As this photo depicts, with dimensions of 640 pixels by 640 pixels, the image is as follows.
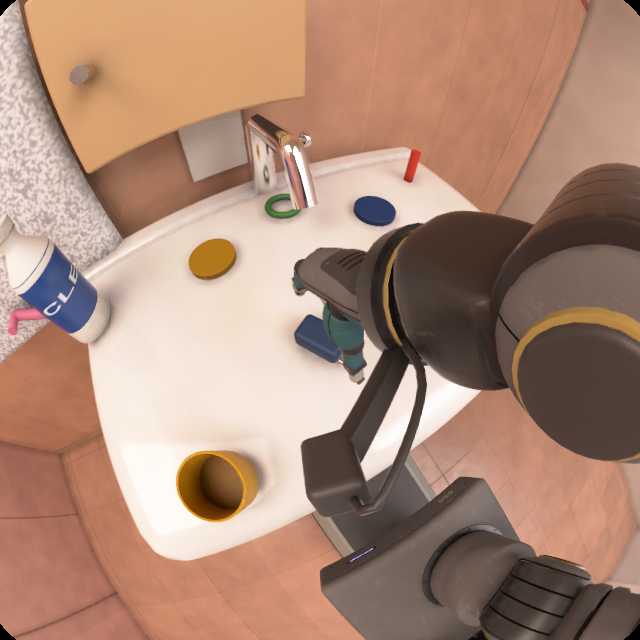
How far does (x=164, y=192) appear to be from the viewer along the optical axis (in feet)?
1.391

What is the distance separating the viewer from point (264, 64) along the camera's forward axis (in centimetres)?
20.7

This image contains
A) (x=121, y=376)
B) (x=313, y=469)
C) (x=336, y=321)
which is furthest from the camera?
(x=121, y=376)

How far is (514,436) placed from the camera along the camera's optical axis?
3.508ft

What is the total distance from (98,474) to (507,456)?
2.163 metres

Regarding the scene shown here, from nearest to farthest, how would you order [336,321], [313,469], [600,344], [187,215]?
1. [600,344]
2. [313,469]
3. [336,321]
4. [187,215]

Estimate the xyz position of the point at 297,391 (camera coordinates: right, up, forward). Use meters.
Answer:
(-0.024, -0.077, 0.280)

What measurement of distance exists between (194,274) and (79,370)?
725 mm

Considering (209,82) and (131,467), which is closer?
(209,82)

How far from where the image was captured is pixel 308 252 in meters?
0.370

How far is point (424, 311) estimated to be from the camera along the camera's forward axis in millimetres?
76

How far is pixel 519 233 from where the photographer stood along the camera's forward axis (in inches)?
2.64

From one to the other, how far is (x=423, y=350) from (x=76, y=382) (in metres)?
1.081

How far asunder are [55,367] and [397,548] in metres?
0.998

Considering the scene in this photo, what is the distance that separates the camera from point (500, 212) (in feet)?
4.634

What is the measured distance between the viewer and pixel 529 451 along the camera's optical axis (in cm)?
102.1

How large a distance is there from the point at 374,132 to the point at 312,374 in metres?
0.622

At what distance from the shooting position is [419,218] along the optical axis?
1.376 ft

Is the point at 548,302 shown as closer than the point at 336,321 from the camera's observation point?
Yes

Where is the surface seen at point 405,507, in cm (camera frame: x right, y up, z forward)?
(30.3, -66.4, 74.7)

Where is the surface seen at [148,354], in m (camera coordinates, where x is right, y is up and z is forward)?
(-0.220, -0.044, 0.290)

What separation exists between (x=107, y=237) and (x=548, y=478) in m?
2.076
